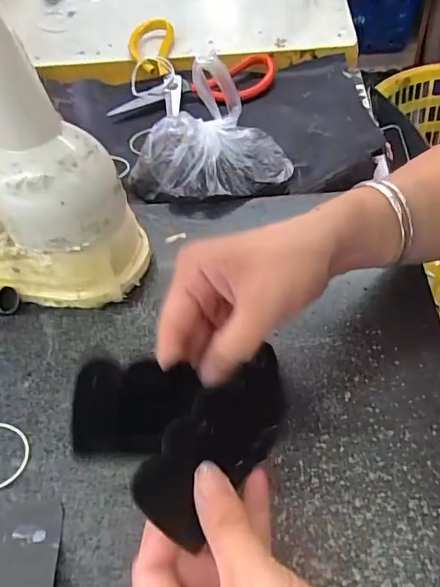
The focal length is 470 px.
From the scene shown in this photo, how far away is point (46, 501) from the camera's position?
1.035ft

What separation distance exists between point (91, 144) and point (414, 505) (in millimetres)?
325

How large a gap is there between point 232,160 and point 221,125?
0.150ft

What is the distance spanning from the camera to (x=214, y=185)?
0.455 metres

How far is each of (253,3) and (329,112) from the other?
30.4 centimetres

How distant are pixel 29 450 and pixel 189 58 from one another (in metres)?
0.521

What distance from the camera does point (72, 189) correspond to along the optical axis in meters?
0.332

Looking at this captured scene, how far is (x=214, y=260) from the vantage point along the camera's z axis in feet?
0.830

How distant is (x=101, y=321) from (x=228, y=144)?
219mm

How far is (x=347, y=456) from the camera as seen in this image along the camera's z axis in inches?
12.09

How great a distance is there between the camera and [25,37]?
0.710 meters

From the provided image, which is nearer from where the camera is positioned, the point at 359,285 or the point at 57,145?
the point at 57,145

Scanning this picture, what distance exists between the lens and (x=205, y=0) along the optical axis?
28.75 inches

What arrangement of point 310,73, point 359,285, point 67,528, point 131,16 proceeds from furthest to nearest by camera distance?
point 131,16 > point 310,73 > point 359,285 > point 67,528

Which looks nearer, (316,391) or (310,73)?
(316,391)

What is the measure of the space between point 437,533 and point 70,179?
0.326 m

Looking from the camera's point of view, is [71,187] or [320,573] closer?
[320,573]

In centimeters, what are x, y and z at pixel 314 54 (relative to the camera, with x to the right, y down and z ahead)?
(12.5, -30.7, 61.9)

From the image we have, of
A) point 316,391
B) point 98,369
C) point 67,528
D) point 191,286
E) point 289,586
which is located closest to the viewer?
point 289,586

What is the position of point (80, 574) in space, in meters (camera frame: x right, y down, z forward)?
(-0.083, 0.170, 0.286)

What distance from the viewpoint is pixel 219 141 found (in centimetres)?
48.2

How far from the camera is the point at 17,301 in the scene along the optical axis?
1.304 feet

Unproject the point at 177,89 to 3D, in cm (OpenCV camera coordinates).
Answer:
(-4.9, -24.8, 59.9)
